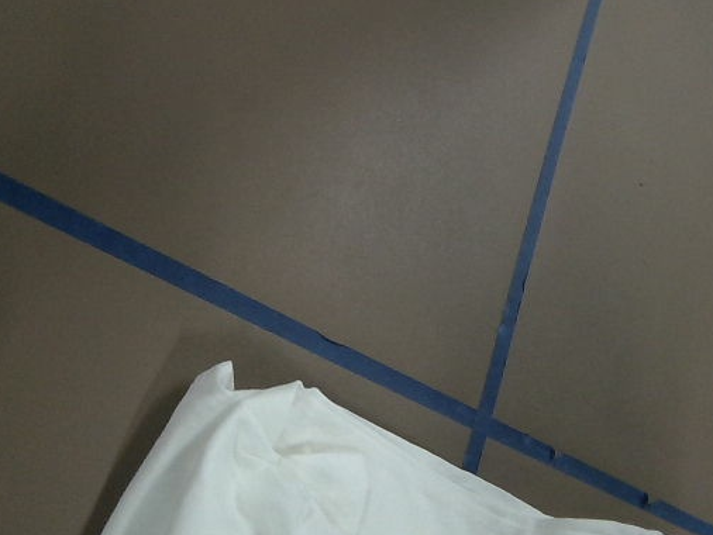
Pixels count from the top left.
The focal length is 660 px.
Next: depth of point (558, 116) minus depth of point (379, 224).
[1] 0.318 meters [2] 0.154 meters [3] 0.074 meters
[3] 0.074 meters
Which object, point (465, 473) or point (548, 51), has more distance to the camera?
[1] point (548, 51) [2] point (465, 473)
[1] point (548, 51)
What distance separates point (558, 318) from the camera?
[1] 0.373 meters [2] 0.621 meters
[1] 0.373 meters
